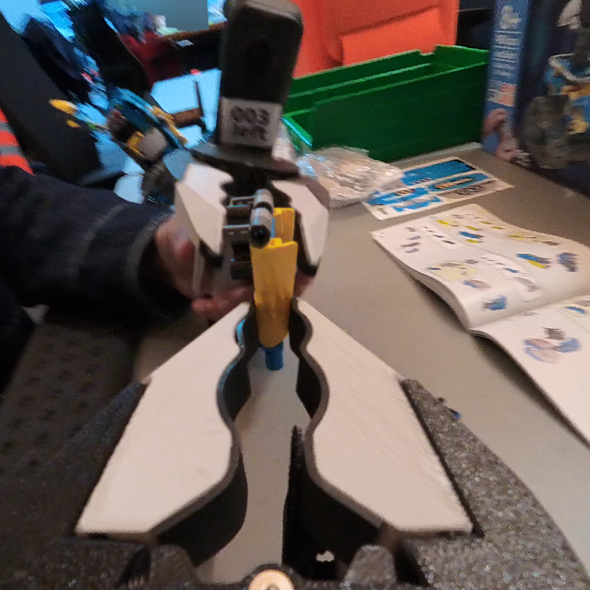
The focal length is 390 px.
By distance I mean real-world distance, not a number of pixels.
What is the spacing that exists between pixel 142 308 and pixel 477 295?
290 millimetres

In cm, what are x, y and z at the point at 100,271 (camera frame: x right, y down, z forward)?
(-17.3, -1.8, 34.3)

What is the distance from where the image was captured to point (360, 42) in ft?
2.41

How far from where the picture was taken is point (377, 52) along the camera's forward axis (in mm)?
753

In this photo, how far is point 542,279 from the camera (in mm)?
329

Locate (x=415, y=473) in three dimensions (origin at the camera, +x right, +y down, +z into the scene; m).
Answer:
(0.022, 0.033, 0.070)

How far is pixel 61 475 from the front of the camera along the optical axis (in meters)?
0.07

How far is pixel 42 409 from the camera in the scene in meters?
0.27

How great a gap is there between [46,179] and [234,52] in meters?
0.26

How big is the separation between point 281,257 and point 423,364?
20.4cm

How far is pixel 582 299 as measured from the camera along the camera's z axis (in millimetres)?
310

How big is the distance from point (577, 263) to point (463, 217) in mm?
139

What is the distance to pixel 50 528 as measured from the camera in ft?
0.19

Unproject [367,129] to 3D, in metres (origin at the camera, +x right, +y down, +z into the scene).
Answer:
(0.099, -0.225, 0.592)

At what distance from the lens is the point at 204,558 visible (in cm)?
6.9

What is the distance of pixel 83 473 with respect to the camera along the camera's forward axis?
6.7cm
